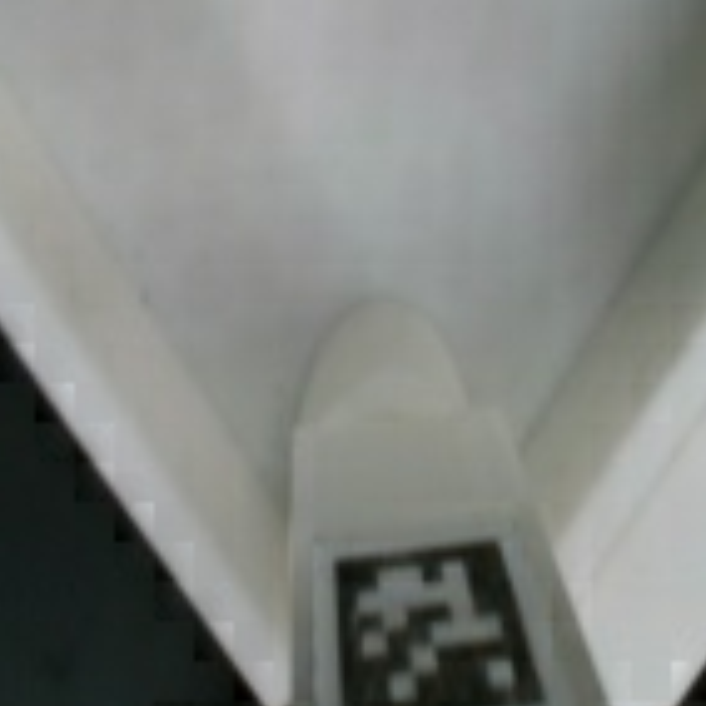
Report the depth value at point (72, 186). Roughly is fine.
140mm.

I'd like to know the distance between point (146, 221) and point (72, 186). Roughly is fine.
13mm.

From the camera's point of view, is point (67, 270) more than 190mm away? True or false?
False.

Estimate how far point (643, 42) lies from point (285, 37) in the physical scene. Roughly is fine.
63mm.

How far is point (365, 221) away from point (67, 270)? Roughly is fine.
50mm.

Checking: how far is point (643, 42) from my camera right now? Roughly is fine.
138mm.

